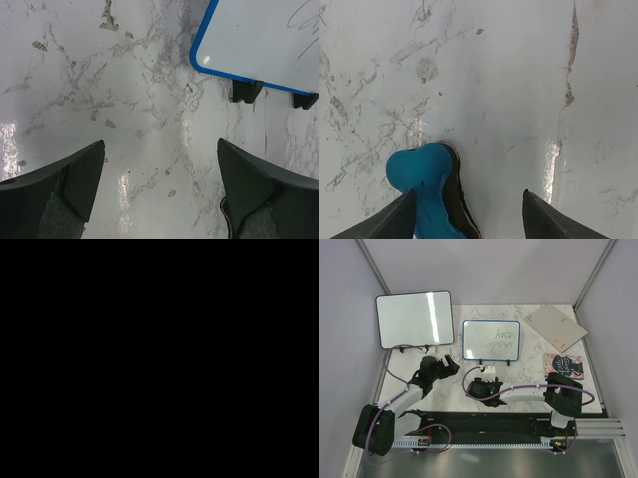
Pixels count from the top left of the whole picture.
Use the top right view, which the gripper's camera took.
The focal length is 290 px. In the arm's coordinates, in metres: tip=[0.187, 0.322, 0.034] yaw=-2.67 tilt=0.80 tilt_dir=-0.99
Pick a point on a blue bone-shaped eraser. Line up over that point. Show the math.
Blue bone-shaped eraser: at (431, 210)
Going straight down, the gripper lands at: (473, 190)
Error right in the image ≈ -0.019 m
Error up in the image ≈ -0.006 m
Image right, in the arm's axes = (cos(yaw), sin(yaw)) = (cos(-2.67), sin(-2.67)) = (-0.891, -0.454)
Image up, in the arm's axes = (-sin(yaw), cos(yaw)) = (0.454, -0.891)
Move = error right × image right + error up × image up = -0.019 × (-0.891, -0.454) + (-0.006) × (0.454, -0.891) = (0.014, 0.014) m
Goal = tip + move = (0.187, 0.322) + (0.014, 0.014) = (0.201, 0.336) m
Length of the move = √(0.014² + 0.014²) = 0.01980 m
Lined up to begin with (within 0.02 m)? 0.01980 < 0.02, so yes
